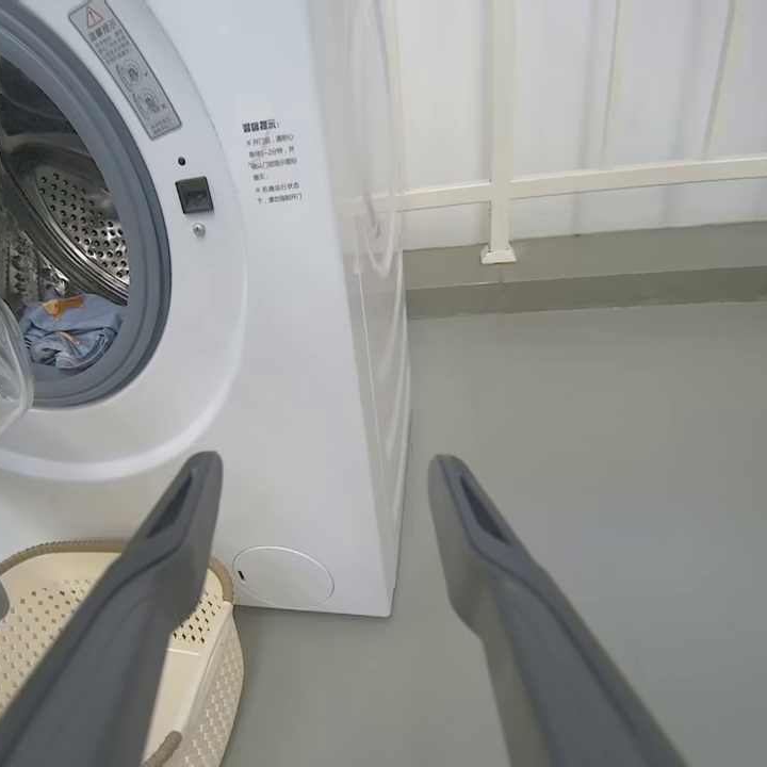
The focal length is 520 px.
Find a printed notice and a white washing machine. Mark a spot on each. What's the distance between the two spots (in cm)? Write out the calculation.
Printed notice: pixel (268, 142), depth ~ 29.7 cm
White washing machine: pixel (216, 94), depth ~ 28.8 cm
Difference across the image ~ 3.7 cm
Depth difference = 29.7 - 28.8 = 0.9 cm
Total distance = sqrt(difference across the image**2 + depth difference**2) = sqrt(3.7**2 + 0.9**2) = 3.8 cm
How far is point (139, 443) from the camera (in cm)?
47.3
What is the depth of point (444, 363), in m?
0.935
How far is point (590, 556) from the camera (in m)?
0.559
